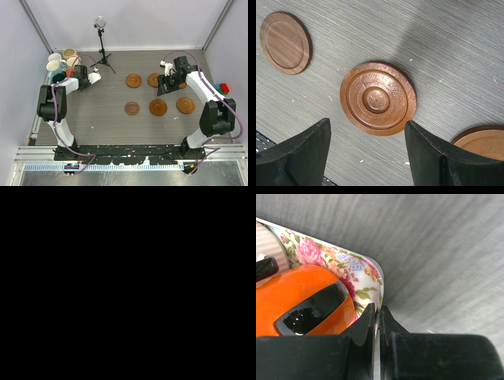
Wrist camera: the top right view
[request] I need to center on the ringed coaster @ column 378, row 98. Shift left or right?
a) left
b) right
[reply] b
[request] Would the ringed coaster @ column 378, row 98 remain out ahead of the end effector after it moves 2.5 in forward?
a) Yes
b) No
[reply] a
